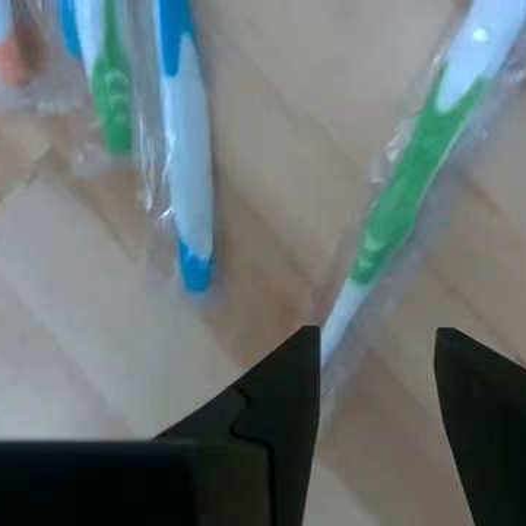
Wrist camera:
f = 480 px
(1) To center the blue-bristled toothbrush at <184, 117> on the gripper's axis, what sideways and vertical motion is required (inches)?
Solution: Left by 2.0 in, then up by 1.9 in.
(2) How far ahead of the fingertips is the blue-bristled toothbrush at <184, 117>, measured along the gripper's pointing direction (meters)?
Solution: 0.038 m.
